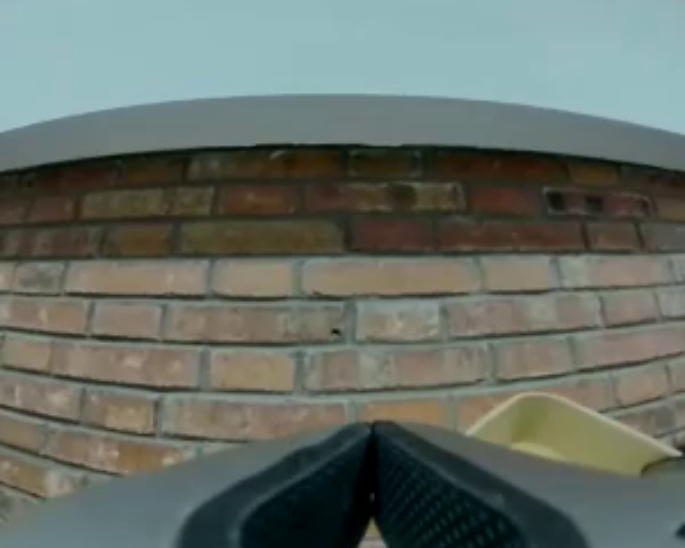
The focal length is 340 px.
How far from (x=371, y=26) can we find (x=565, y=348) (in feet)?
1.611

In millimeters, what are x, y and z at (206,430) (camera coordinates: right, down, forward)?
(-164, 188, 385)

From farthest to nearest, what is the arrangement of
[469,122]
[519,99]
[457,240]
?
[457,240]
[469,122]
[519,99]

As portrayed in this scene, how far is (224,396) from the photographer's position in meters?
0.399

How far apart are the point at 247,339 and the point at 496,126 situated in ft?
1.344

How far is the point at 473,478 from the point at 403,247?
1.263 ft

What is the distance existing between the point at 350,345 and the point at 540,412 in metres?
0.243

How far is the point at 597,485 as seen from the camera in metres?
0.061

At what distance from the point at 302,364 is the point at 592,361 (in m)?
0.387

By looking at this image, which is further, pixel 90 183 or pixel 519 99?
pixel 90 183

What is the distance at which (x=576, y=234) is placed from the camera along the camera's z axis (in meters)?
0.448

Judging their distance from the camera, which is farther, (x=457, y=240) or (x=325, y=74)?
(x=457, y=240)

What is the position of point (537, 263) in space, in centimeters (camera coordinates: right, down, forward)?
(27.1, -1.3, 43.7)

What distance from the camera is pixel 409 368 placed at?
40.3 centimetres

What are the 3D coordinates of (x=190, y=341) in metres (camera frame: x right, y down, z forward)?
(-0.191, 0.086, 0.417)

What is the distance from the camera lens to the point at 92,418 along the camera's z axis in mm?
388

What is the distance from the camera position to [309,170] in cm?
47.7

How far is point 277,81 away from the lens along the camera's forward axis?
1.142ft

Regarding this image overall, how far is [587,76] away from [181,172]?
1.946ft

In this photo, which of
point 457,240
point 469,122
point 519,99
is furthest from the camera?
point 457,240

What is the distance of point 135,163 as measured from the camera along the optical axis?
19.20 inches

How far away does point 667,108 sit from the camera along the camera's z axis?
13.58 inches

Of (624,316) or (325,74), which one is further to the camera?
(624,316)
